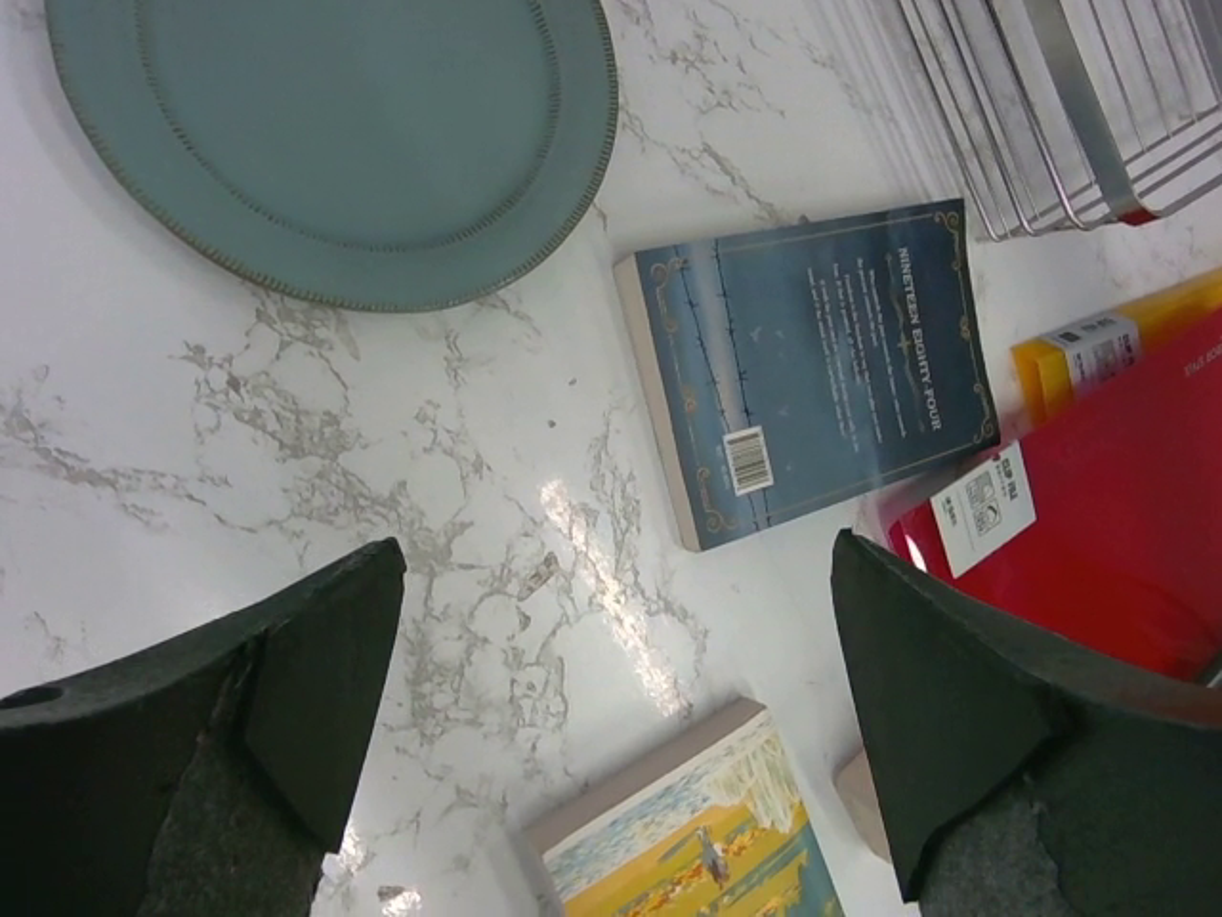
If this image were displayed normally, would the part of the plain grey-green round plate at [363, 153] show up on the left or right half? Left
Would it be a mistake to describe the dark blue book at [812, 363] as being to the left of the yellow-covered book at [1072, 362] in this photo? No
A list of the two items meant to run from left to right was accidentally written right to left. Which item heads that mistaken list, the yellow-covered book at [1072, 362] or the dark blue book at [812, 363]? The yellow-covered book
